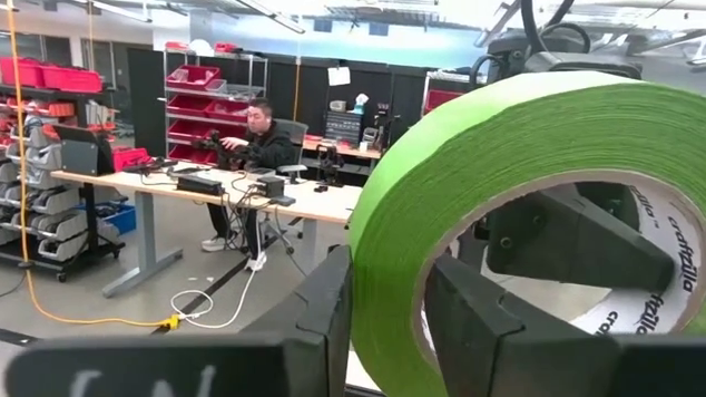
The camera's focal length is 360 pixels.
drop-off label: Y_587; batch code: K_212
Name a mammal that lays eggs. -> The platypus is a mammal that lays eggs.
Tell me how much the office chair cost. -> I can't tell what the chair cost from the photo.
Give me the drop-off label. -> The drop-off label is Y_587.
How much deeper does the desk at (x=248, y=193) sit in the image than the spot at pixel (x=473, y=368)? Give it in feet. A rough figure will do. Just the number. -> 7
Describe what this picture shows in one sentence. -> A gripper holds a roll of green tape in a workshop, with a man sitting at a table in the background.
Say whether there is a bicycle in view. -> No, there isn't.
